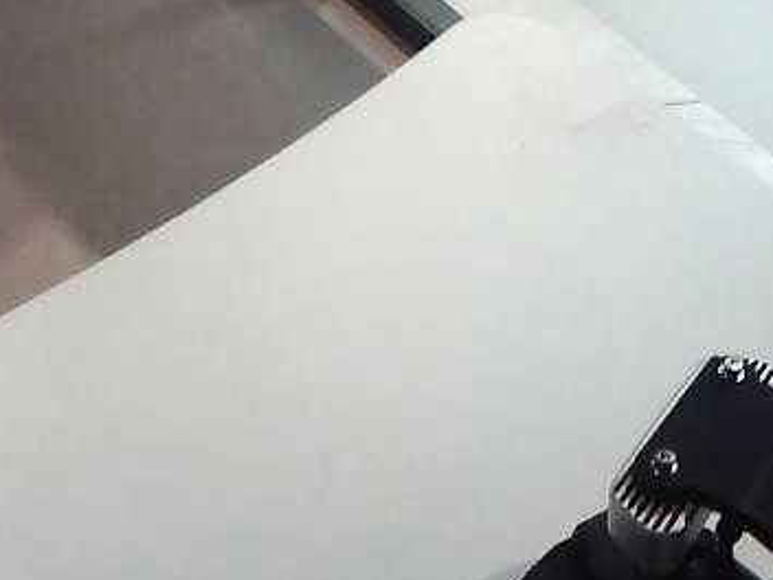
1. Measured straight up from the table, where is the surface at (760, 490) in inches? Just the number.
5.2
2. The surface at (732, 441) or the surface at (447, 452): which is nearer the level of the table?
surface at (447, 452)
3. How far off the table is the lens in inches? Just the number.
13.1
